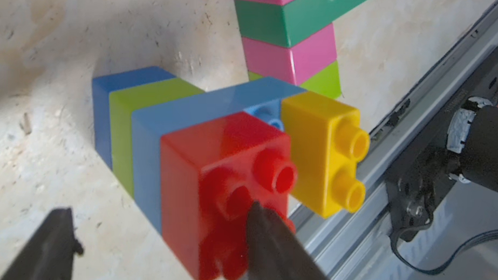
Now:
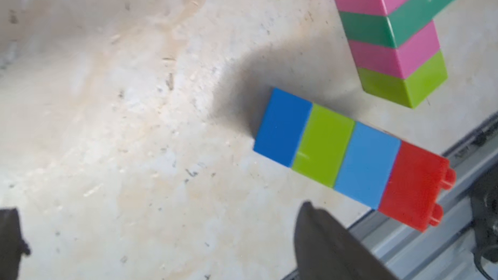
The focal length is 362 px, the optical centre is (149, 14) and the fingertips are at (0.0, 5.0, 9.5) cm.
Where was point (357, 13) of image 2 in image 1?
[253, 2]
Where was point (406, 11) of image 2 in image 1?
[305, 6]
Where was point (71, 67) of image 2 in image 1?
out of view
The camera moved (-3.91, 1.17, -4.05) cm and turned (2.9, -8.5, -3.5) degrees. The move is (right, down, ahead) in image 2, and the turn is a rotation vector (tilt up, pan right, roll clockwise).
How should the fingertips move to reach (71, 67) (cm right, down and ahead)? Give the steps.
In image 1: out of view, so can't triangulate
Depth ≈ 16.3 cm
Right of the camera ≈ -3.5 cm
Down from the camera ≈ 2.2 cm
Offset = (right, down, depth) − fingertips = (-3.5, 2.2, 16.3) − (0.0, 5.0, 9.5) = (-3.5, -2.8, 6.8) cm
If I closed now, would that point be between the fingertips? no
